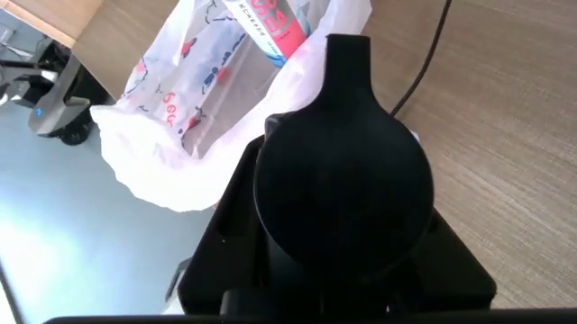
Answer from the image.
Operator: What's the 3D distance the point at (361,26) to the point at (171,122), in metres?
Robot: Just about 0.258 metres.
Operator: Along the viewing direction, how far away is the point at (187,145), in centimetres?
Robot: That's 41.5 centimetres.
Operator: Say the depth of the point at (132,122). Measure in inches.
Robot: Looks like 12.1 inches.
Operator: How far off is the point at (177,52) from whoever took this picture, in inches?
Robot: Depth: 14.5 inches.
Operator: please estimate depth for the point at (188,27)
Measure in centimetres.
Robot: About 36.7 centimetres from the camera.
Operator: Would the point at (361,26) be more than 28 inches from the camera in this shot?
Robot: nope
